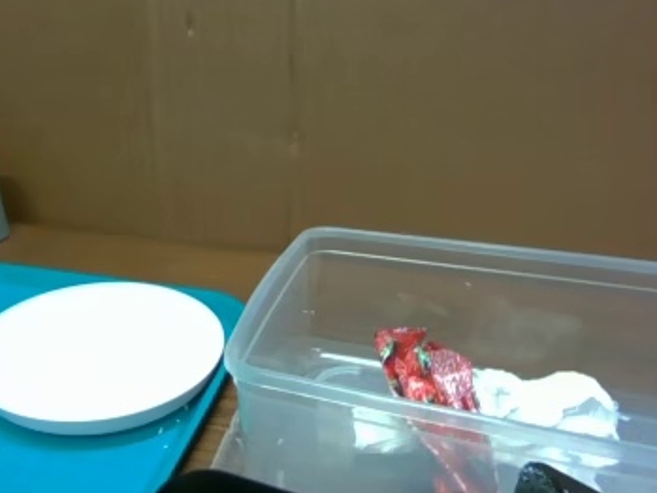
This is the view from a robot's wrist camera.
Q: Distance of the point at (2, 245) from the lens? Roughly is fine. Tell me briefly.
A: Looks like 64 cm.
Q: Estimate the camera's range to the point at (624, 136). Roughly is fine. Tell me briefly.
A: I'd estimate 56 cm.
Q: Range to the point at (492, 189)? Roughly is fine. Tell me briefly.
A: Roughly 59 cm from the viewpoint.
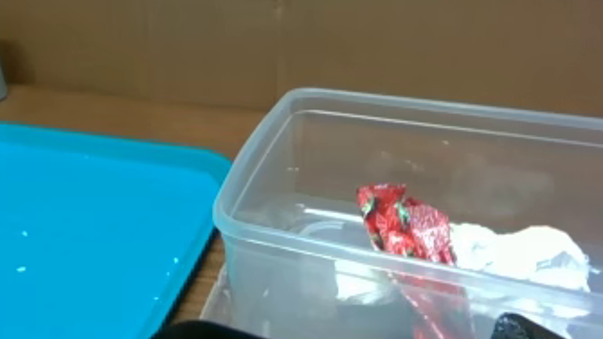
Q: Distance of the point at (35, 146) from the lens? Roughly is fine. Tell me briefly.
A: Looks like 54 cm.
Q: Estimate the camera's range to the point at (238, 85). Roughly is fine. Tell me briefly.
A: I'd estimate 64 cm.
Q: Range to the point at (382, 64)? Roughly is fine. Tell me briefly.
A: Roughly 60 cm from the viewpoint.
